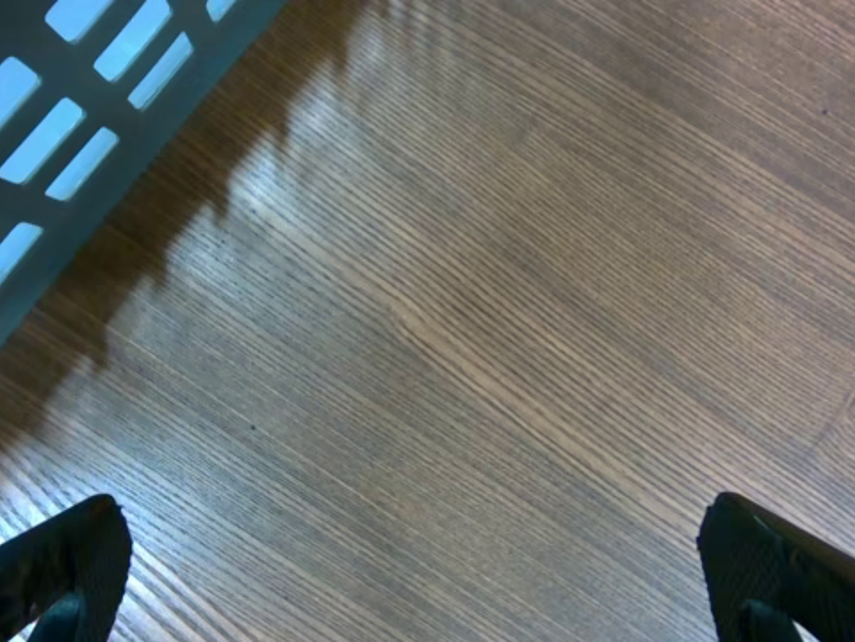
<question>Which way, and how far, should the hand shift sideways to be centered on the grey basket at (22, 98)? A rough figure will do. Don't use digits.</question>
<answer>left nine centimetres</answer>
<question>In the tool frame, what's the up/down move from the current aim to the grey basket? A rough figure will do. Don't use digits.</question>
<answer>up six centimetres</answer>
